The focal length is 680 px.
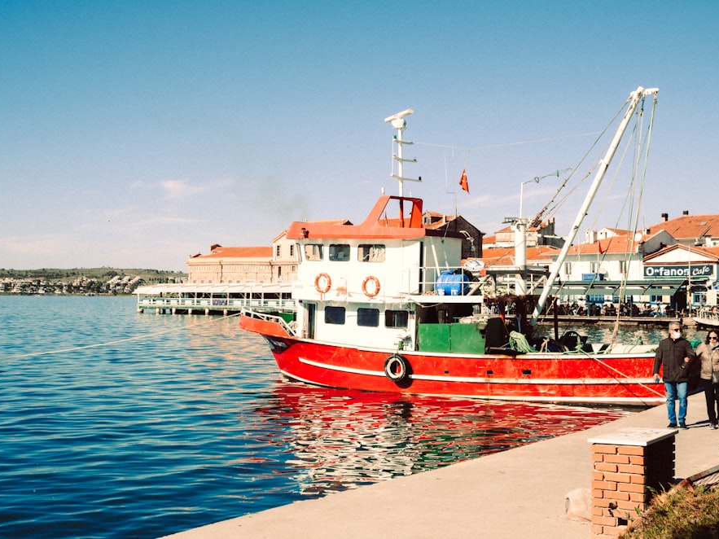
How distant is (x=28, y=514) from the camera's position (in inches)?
444

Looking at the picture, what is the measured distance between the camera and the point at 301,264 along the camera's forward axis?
2525cm

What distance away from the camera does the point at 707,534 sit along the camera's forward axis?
6.55 metres

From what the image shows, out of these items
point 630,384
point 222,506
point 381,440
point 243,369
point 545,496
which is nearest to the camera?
point 545,496

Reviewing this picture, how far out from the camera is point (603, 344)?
897 inches

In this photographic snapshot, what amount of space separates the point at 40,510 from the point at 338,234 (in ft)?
46.6

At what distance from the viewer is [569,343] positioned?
74.7 ft

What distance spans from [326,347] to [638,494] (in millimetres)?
17345

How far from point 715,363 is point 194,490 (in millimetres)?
10084

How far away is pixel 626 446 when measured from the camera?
7.24 metres

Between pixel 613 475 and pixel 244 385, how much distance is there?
68.8ft

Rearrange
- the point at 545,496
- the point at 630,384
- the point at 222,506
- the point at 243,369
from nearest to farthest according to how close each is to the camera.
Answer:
the point at 545,496, the point at 222,506, the point at 630,384, the point at 243,369

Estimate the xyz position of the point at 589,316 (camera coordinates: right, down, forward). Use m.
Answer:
(23.63, 4.80, 69.90)

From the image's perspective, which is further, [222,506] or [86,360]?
[86,360]

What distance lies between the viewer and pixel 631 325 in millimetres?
63921

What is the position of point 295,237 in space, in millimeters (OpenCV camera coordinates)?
(-2351, -1174, 24751)

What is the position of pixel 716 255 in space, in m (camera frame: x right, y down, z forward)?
(37.98, -1.52, 72.78)

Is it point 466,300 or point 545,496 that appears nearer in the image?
point 545,496

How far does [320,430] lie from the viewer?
59.2ft

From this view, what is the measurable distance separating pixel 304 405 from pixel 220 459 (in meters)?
6.97

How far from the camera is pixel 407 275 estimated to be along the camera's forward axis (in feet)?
75.3

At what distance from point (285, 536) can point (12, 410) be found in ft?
54.8

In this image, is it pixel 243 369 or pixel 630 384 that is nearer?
pixel 630 384
